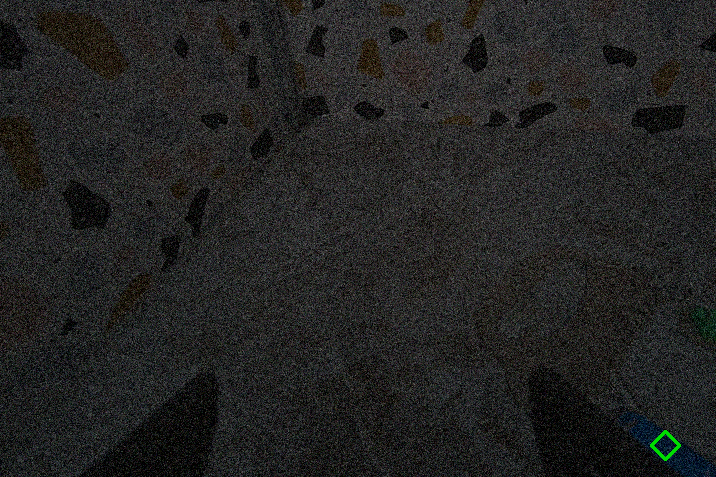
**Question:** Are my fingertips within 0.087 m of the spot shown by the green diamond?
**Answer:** no

